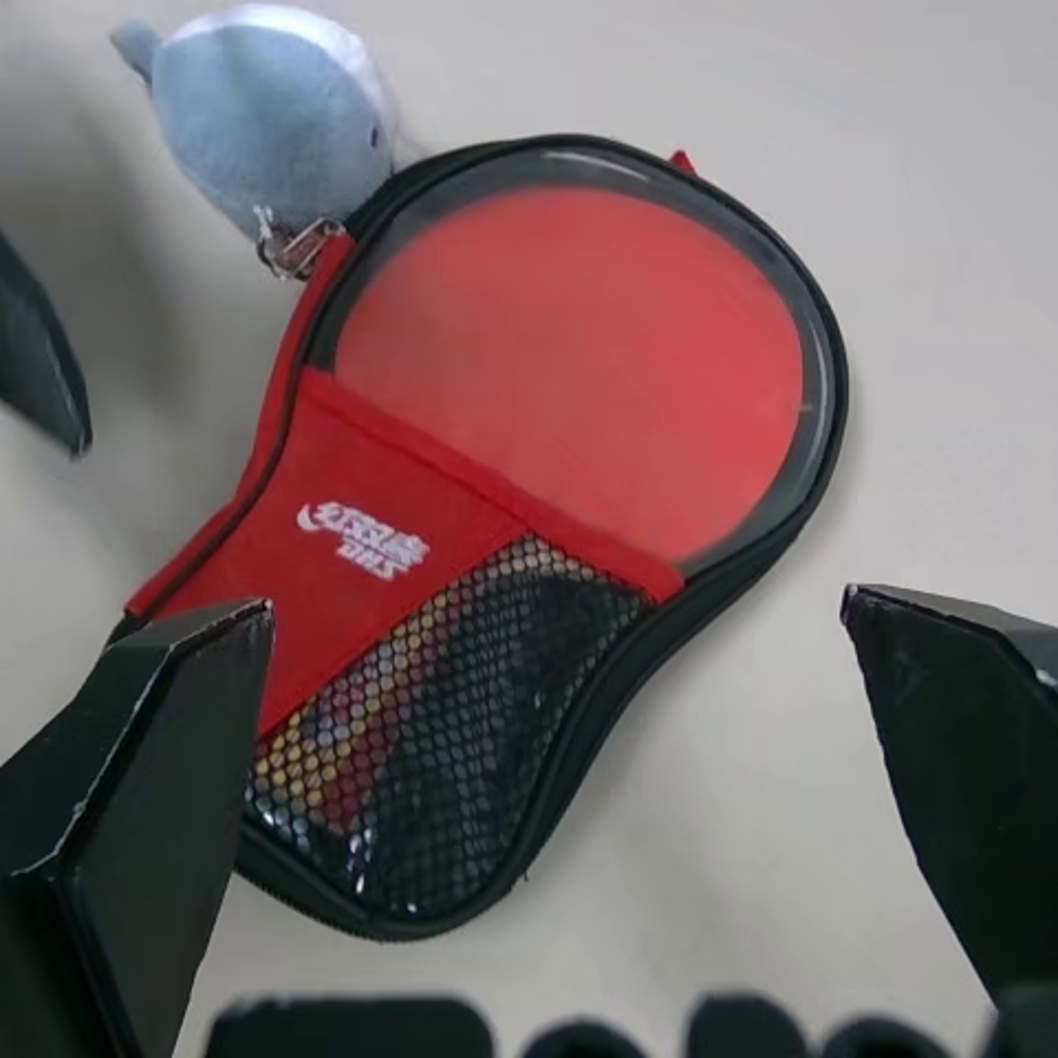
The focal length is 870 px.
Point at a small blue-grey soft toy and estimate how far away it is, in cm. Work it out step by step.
Pixel: (272, 100)
Edge pixels: (174, 153), (366, 53)
Size in the image = √((366 − 174)² + (153 − 53)²) = 216 px
Actual size ≈ 7.0 cm
Depth = focal length × actual size / size in the image = 870 × 7.0 / 216 = 28.2 cm
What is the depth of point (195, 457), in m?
0.259
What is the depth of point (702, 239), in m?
0.310
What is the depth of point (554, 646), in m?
0.233
